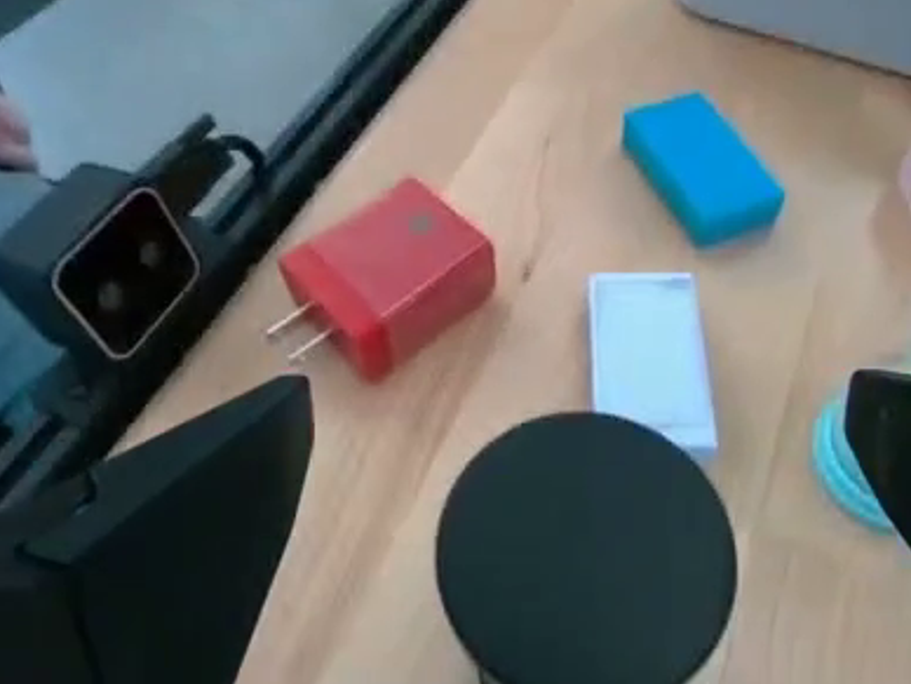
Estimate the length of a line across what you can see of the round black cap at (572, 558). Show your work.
Actual size ≈ 4.4 cm
Endpoints: (437, 558), (733, 558)
Apparent size = 733 − 437 = 296 px
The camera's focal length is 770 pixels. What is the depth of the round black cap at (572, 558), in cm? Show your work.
Distance = focal length × actual size ÷ apparent size = 770 × 4.4 ÷ 296 = 11.4 cm
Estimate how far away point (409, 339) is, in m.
0.248
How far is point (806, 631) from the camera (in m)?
0.201
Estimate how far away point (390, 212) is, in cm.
25.7
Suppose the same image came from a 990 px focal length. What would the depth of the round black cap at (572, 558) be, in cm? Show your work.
Distance = focal length × actual size ÷ apparent size = 990 × 4.4 ÷ 296 = 14.7 cm
